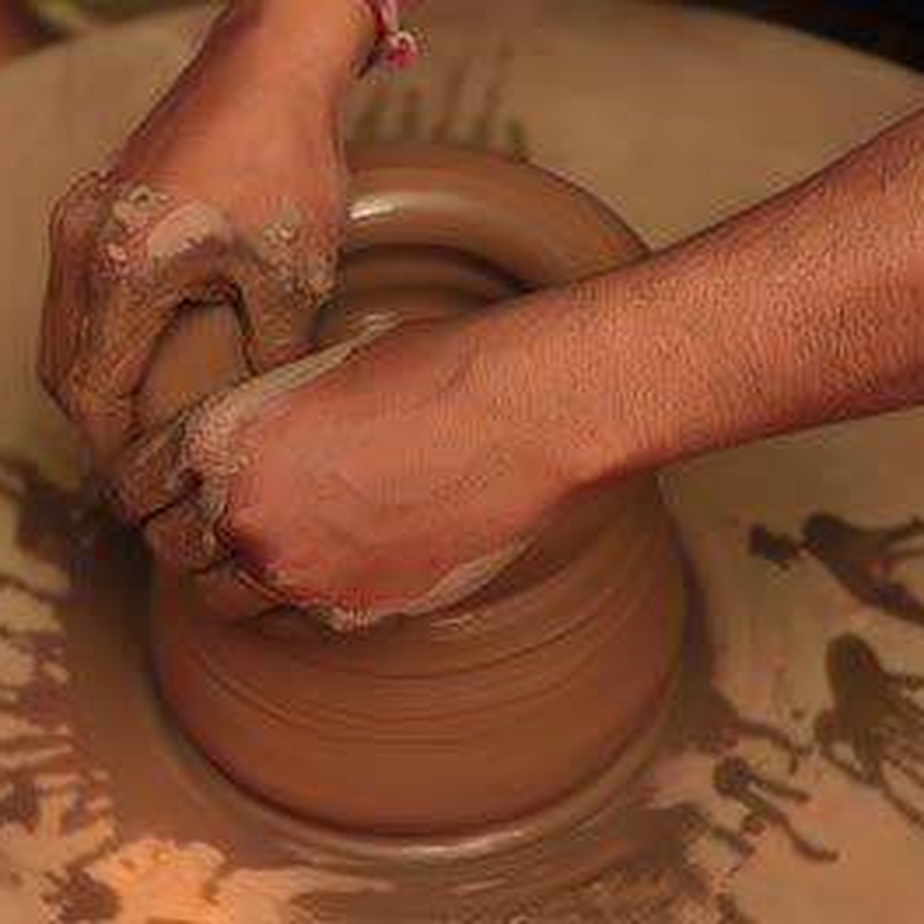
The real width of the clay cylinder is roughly 18.5 cm.
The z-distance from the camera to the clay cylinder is 106.0 cm.
